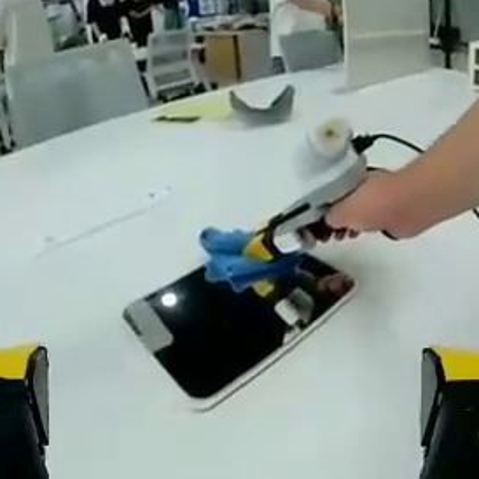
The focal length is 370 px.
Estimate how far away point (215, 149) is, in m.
0.84
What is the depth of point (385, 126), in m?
0.89
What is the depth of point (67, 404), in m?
0.29
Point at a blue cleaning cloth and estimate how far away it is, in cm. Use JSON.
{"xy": [229, 266], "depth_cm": 44.1}
